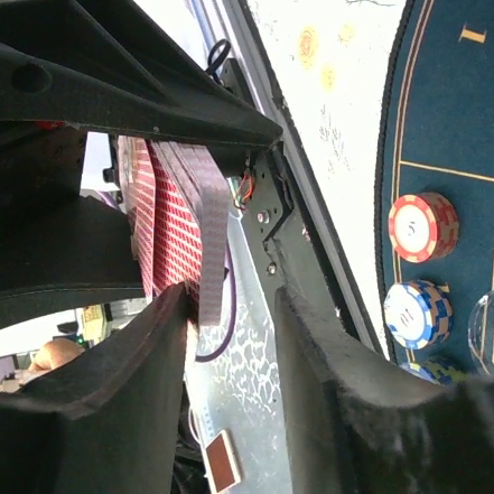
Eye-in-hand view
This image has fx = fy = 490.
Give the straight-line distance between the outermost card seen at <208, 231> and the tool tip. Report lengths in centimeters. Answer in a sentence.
I estimate 2.6 centimetres.
